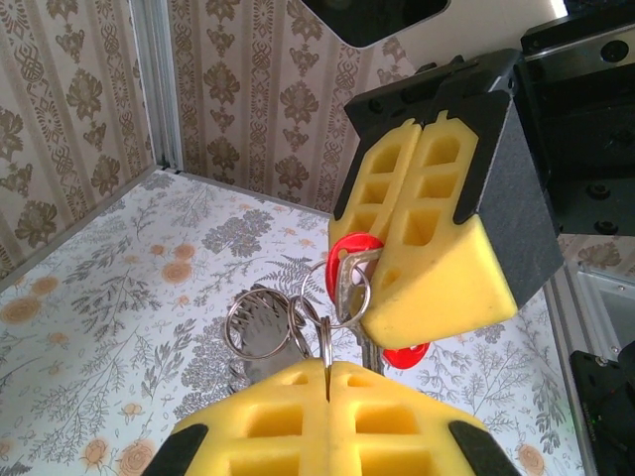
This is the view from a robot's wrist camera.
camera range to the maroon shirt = Not visible
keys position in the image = column 348, row 260
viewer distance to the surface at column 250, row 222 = 0.639 m
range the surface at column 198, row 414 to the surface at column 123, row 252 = 0.549 m
